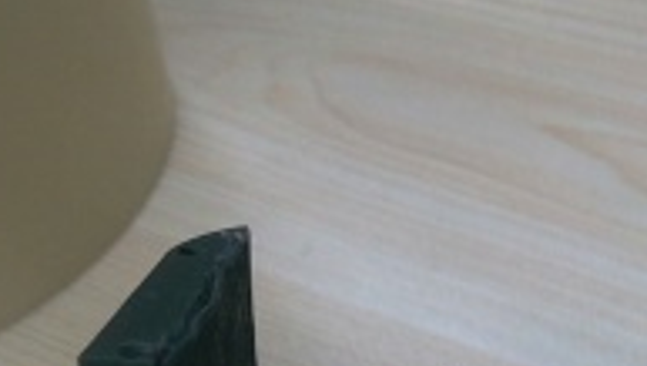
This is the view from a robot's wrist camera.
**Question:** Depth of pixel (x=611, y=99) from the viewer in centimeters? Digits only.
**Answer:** 19.4

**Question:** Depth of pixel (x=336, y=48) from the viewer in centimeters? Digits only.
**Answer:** 22.2

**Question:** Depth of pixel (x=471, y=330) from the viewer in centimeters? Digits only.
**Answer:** 15.1

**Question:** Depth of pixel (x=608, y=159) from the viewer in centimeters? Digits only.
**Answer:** 17.9

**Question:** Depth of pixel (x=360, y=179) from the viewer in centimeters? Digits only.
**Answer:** 18.4

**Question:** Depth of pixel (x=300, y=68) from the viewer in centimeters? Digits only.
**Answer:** 21.8

